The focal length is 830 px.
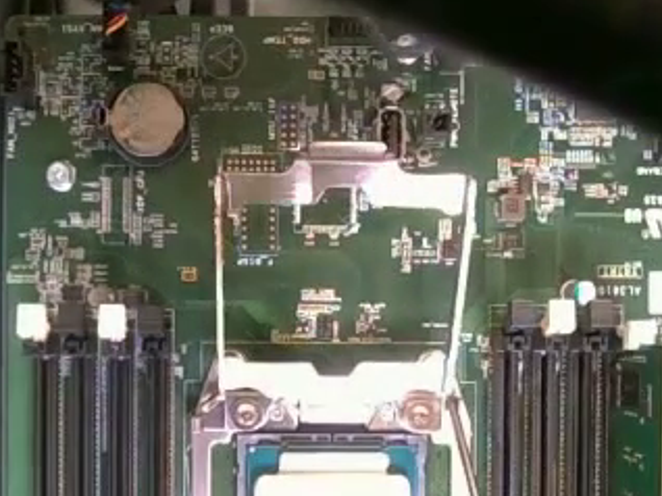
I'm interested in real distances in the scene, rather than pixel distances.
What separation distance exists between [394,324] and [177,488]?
0.074 metres

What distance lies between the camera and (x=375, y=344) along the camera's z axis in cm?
22.5

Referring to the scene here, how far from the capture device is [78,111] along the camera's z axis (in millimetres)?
225

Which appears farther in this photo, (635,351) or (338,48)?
(338,48)

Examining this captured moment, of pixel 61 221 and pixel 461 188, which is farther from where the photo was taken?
pixel 61 221

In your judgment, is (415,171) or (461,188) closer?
(461,188)

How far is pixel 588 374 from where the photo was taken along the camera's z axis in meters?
0.224

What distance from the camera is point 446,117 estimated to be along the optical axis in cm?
23.2

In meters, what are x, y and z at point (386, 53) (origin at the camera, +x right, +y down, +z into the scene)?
(0.015, -0.052, 0.233)

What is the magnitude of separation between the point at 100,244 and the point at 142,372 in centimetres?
3.7

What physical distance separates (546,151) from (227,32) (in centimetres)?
9.3

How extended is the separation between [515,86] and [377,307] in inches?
2.81

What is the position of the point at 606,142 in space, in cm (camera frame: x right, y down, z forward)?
(7.5, -2.8, 23.6)

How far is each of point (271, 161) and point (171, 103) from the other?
3.0 centimetres

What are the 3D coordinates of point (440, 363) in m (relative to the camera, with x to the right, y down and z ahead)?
(0.029, 0.031, 0.220)

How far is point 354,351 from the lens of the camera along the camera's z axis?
0.224 metres

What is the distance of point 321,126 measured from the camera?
0.230m

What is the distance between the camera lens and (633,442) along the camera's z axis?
21.0 cm

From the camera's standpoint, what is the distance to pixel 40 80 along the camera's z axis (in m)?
0.225

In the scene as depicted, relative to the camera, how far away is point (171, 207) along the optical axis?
224mm

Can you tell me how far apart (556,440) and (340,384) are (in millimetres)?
61
